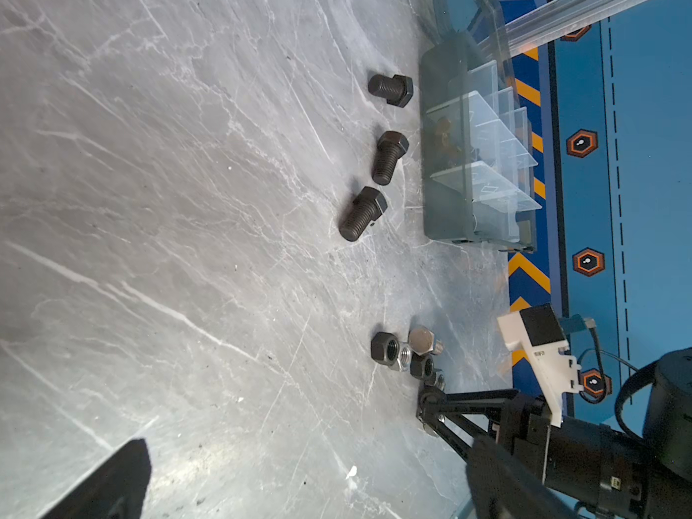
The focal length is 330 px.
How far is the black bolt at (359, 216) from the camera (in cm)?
25.0
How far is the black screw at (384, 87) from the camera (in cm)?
30.8
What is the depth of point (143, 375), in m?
0.152
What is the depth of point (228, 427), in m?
0.183
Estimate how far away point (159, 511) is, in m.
0.156
